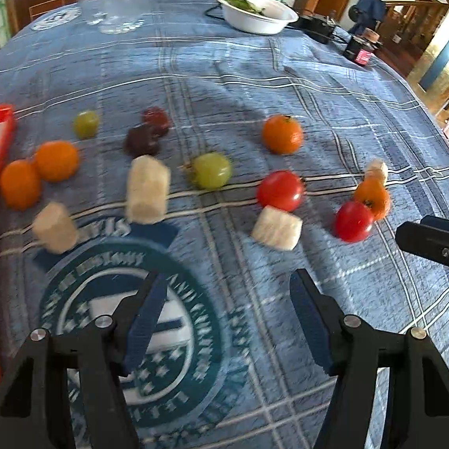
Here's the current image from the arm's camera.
If the arm must approach the tomato at column 282, row 189 from the side without crossing over the green fruit at column 210, row 168 in the image, should it come from the right or left? Return JSON. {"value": "right"}
Dragging the mouse pointer from the green fruit at column 210, row 168 to the tomato at column 282, row 189 in this image, which way would it move, left or right? Return JSON. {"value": "right"}
